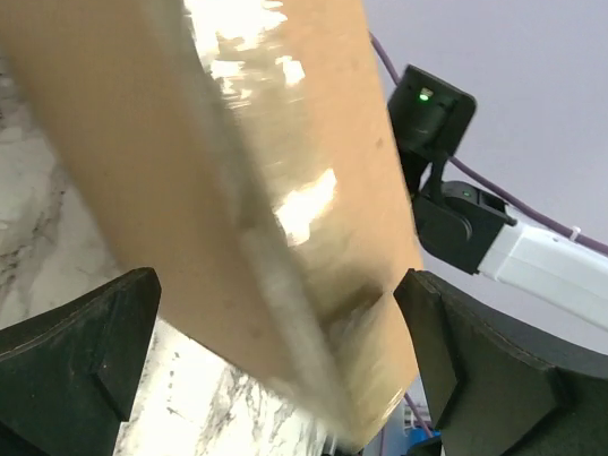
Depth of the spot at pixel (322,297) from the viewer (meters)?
0.138 meters
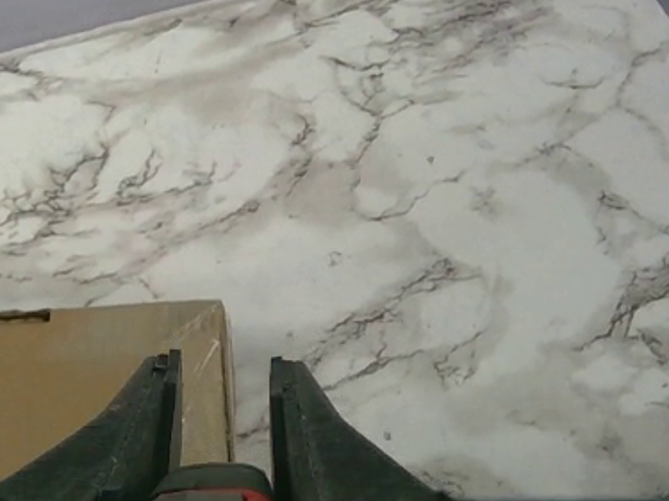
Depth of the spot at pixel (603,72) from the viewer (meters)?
0.388 meters
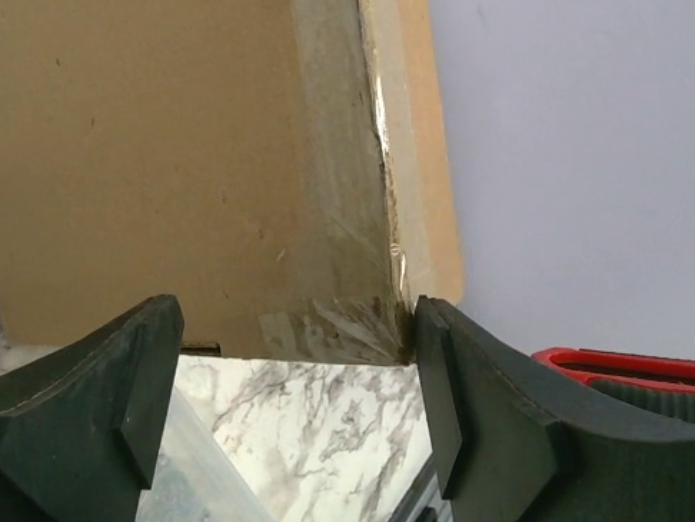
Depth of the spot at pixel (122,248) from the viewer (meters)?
0.186 meters
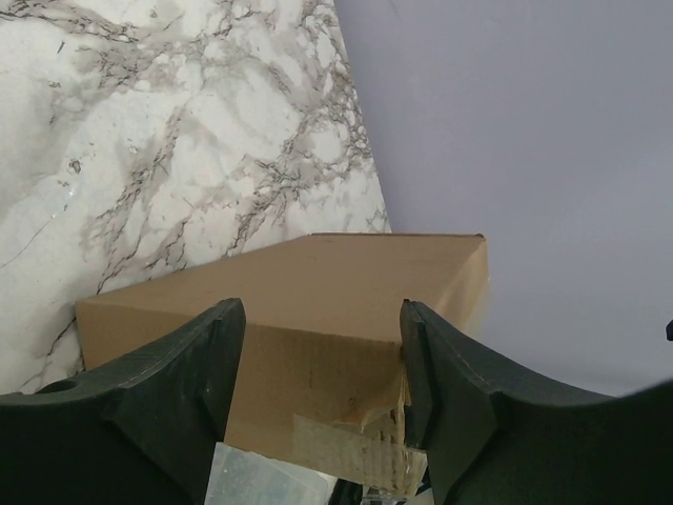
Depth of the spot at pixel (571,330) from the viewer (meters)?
0.725 meters
